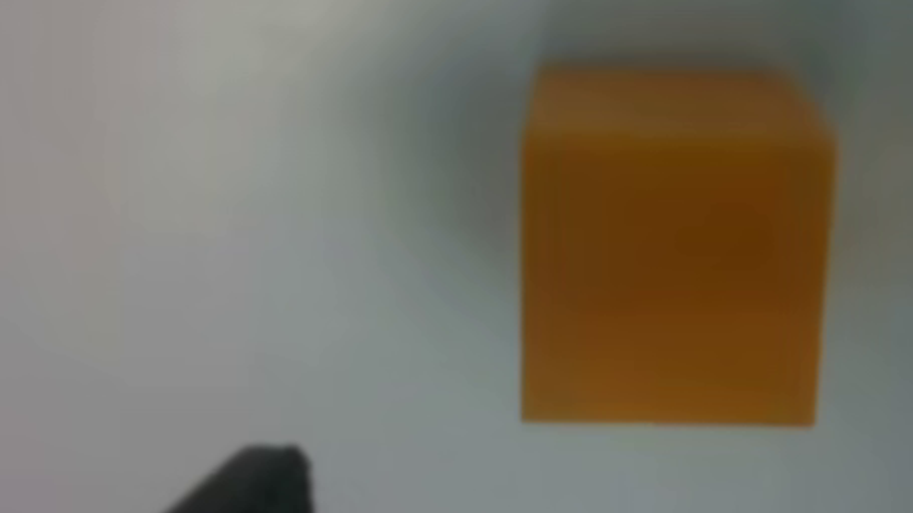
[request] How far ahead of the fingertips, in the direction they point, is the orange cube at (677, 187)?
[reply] about 3.7cm
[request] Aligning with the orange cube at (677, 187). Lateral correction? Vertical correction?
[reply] right by 0.1cm, up by 1.8cm
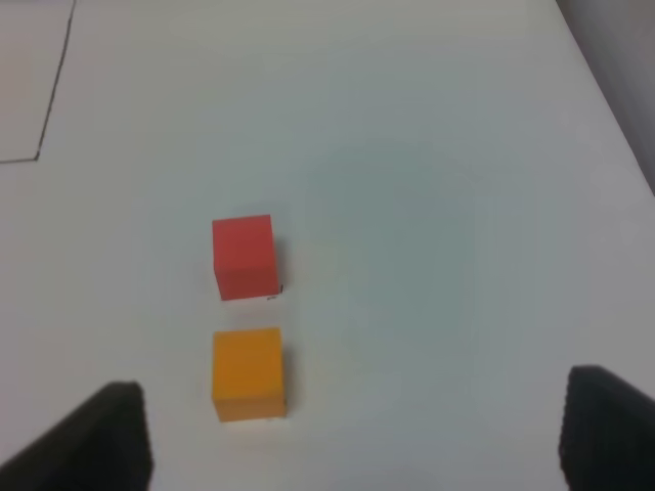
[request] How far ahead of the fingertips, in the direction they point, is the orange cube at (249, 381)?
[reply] about 19.6cm
